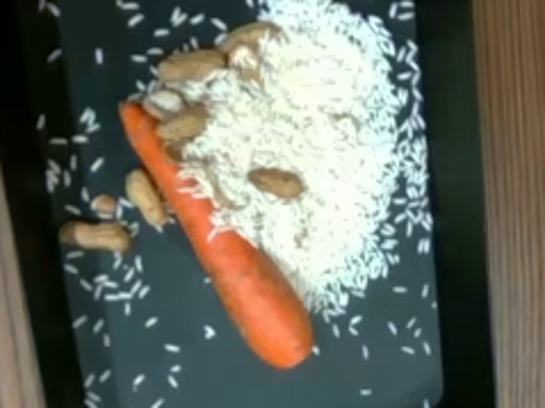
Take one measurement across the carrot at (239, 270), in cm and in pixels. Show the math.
Physical span ≈ 12.8 cm
Edges: (128, 103), (300, 361)
Span in pixels = √((300 - 128)² + (361 - 103)²) = 310 px
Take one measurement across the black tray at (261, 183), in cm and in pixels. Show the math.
Physical span ≈ 20.4 cm
Edges: (11, 201), (479, 168)
Span in pixels = √((479 - 11)² + (201 - 168)²) = 469 px
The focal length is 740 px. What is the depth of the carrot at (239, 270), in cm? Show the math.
Distance from the camera = focal length · physical span / span in pixels = 740 · 12.8 / 310 = 30.6 cm
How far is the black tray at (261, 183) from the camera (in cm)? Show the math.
Distance from the camera = focal length · physical span / span in pixels = 740 · 20.4 / 469 = 32.2 cm
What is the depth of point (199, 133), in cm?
29.6
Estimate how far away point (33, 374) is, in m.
0.323
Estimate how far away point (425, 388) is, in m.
0.355
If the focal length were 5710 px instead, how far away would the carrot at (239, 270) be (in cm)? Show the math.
Distance from the camera = focal length · physical span / span in pixels = 5710 · 12.8 / 310 = 235.8 cm
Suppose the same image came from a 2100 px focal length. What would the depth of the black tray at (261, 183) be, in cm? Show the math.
Distance from the camera = focal length · physical span / span in pixels = 2100 · 20.4 / 469 = 91.3 cm
